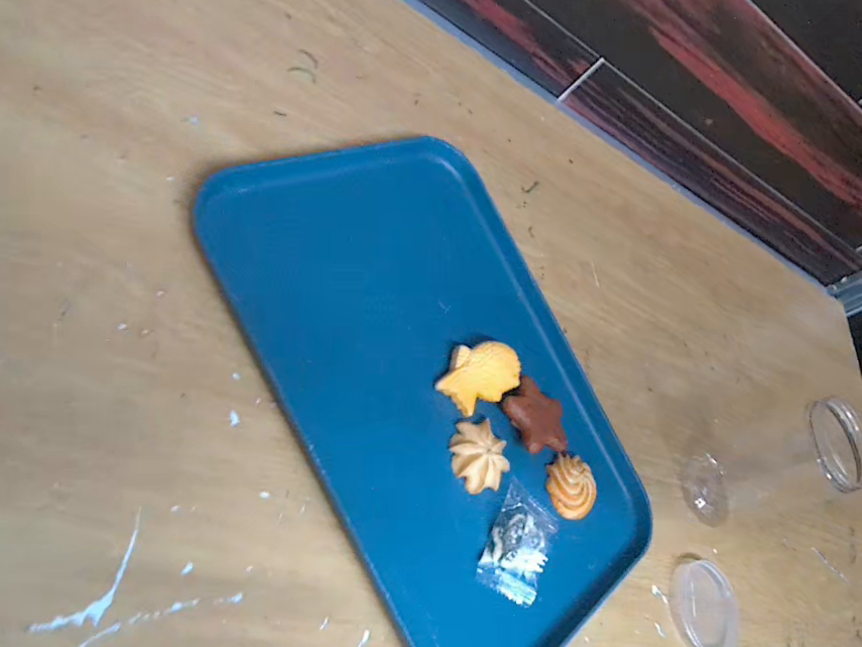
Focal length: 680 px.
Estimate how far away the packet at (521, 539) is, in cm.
38.2
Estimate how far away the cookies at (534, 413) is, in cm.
41.1
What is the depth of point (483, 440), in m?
0.411
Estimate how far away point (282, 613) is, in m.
0.317
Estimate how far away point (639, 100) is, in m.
0.649
